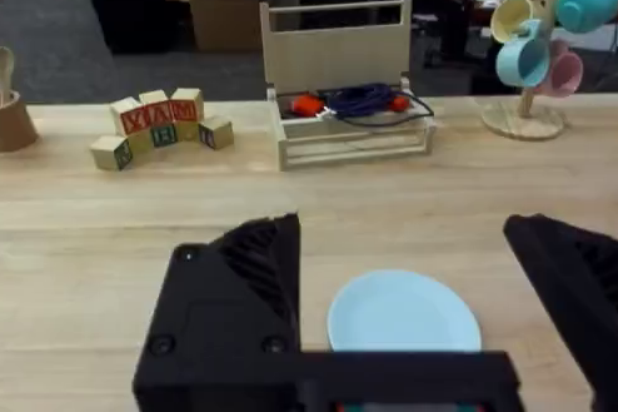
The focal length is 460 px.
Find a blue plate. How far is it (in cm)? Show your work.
Position in the image: (397, 312)
Opposite edges: (329, 310), (469, 311)
Apparent size = √((469 − 329)² + (311 − 310)²) = 140 px
True size ≈ 11.0 cm
Depth = focal length × true size ÷ apparent size = 460 × 11.0 ÷ 140 = 36.1 cm
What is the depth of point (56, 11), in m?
3.772
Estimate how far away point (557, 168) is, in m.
0.520
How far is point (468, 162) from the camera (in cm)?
53.5
